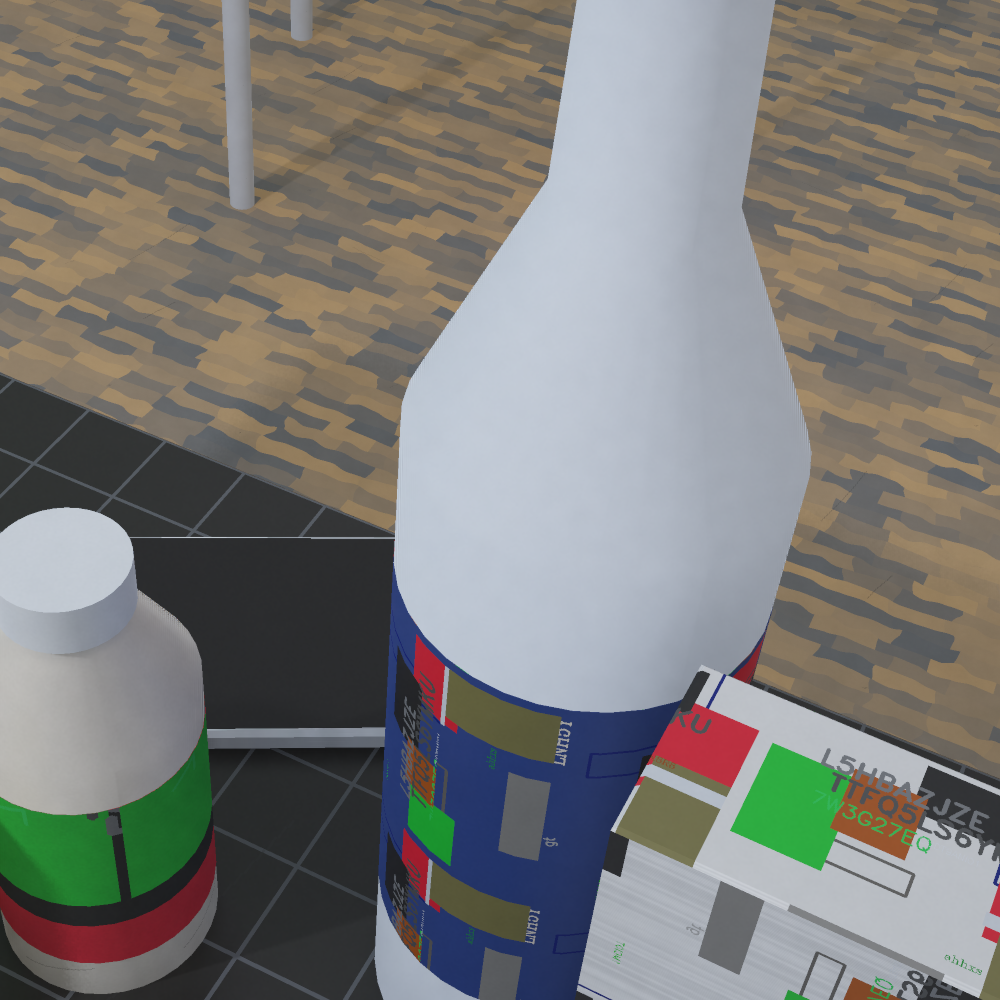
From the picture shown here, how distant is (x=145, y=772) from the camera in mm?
376

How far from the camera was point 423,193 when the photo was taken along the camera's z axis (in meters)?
2.007

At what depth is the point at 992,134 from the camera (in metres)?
2.195

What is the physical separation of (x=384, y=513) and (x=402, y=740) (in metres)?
1.279

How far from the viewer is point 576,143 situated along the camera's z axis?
264 mm

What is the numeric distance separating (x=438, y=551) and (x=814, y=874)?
0.291ft

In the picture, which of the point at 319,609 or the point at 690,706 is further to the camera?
the point at 319,609

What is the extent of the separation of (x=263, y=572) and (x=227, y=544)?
0.054ft

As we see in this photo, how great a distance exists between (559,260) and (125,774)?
165 millimetres

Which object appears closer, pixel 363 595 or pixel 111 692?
pixel 111 692

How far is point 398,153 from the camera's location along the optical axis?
2062 millimetres

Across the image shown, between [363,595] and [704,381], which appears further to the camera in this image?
[363,595]

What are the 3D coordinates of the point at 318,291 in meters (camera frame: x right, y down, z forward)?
(-0.197, -0.226, 1.862)

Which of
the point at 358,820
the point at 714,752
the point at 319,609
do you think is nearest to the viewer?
the point at 714,752

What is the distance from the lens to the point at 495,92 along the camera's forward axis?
2175 millimetres

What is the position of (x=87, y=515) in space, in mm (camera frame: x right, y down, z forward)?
(-88, 3, 368)

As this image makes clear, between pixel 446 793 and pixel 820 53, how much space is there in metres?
2.113

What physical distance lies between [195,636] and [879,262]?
1.597 metres

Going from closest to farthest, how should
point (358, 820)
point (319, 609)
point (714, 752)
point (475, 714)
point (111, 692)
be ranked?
point (714, 752) → point (475, 714) → point (111, 692) → point (358, 820) → point (319, 609)

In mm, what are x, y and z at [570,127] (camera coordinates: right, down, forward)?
(11, -57, 264)

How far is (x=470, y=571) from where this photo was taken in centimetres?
30.1

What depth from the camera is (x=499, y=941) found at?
37.4cm

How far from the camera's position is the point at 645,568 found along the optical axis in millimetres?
290
